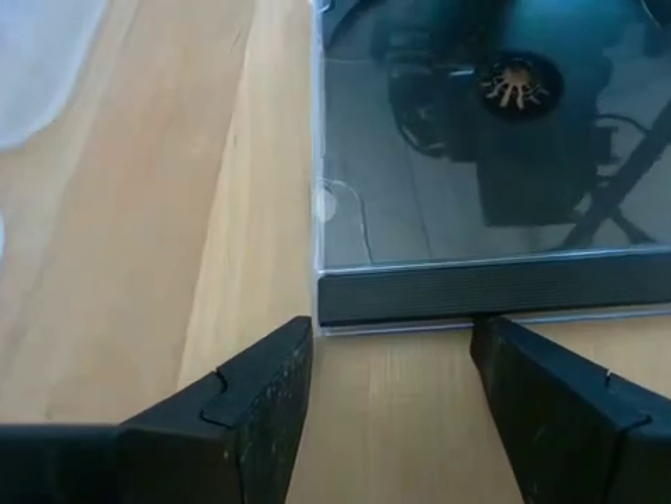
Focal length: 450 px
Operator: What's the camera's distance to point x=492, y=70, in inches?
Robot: 5.3
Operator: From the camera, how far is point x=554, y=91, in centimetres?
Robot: 12.9
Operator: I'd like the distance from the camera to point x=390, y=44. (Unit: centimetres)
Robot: 14.2
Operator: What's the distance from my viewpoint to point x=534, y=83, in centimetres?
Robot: 13.0
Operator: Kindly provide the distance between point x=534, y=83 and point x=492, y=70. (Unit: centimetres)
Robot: 1.3
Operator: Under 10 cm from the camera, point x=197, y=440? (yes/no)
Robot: Yes
